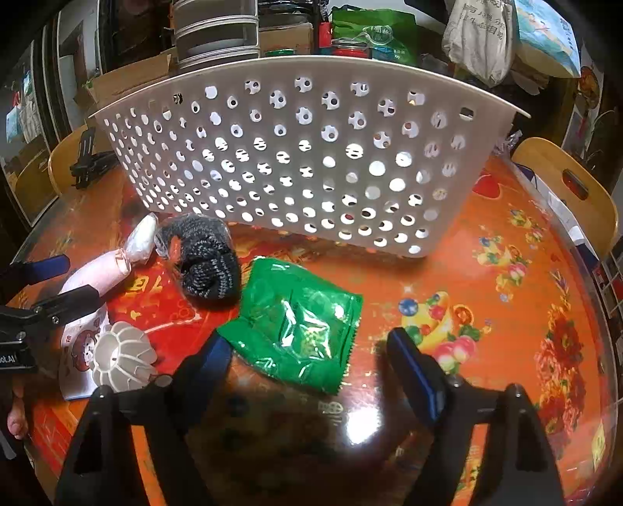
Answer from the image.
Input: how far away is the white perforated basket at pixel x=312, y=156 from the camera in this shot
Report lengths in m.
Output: 0.107 m or so.
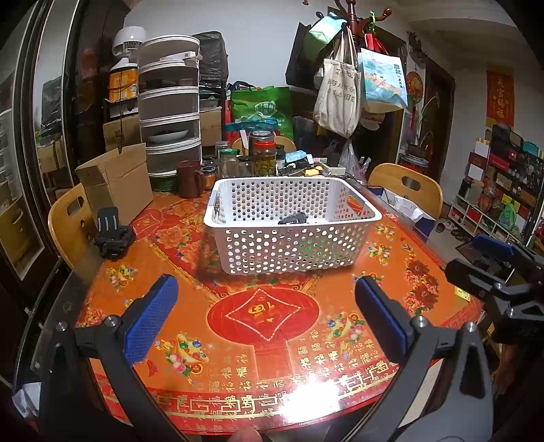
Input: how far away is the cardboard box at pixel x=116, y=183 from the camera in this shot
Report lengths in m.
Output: 0.435 m or so.
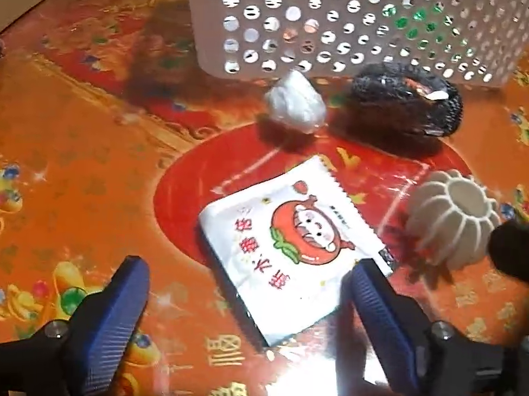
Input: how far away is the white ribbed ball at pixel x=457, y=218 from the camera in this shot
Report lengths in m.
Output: 0.109 m or so.
